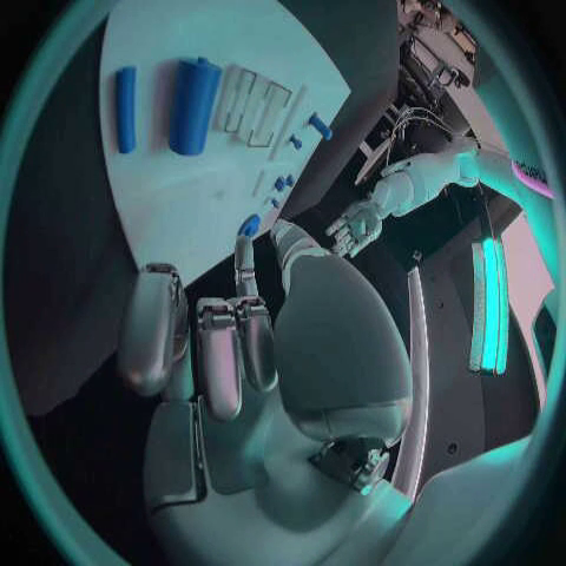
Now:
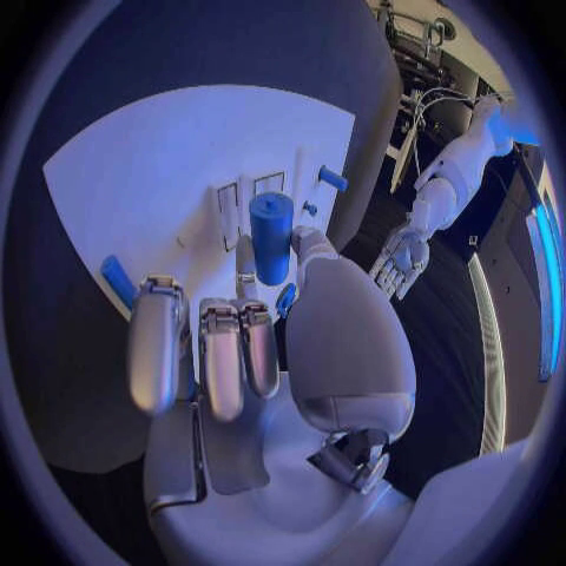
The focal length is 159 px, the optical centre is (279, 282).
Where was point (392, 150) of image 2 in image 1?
[366, 148]
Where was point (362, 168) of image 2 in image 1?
[341, 140]
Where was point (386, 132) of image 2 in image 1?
[368, 124]
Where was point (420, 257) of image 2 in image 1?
[373, 229]
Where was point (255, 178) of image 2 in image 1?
[272, 80]
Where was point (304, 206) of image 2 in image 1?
[291, 139]
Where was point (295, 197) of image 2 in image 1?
[287, 124]
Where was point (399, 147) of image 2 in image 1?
[373, 148]
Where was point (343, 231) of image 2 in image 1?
[308, 192]
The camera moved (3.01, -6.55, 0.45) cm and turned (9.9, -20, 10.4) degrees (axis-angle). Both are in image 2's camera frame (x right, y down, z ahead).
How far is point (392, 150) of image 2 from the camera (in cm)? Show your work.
Same point in image 1: (366, 148)
Lens distortion: too large to triangulate
Depth by eye ≈ 103.5 cm
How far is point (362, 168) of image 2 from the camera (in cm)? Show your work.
Same point in image 1: (341, 140)
Lens distortion: too large to triangulate
Depth by eye ≈ 37.3 cm
